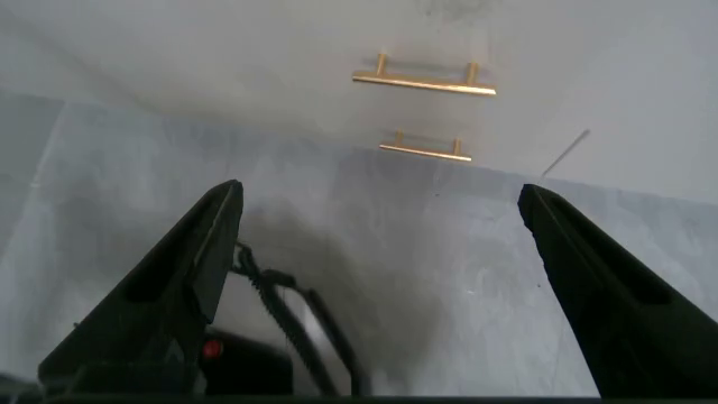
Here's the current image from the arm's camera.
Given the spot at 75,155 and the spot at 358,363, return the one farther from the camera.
The spot at 75,155.
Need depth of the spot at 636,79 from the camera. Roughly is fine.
Approx. 331 mm.
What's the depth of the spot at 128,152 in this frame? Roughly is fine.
Approx. 961 mm.
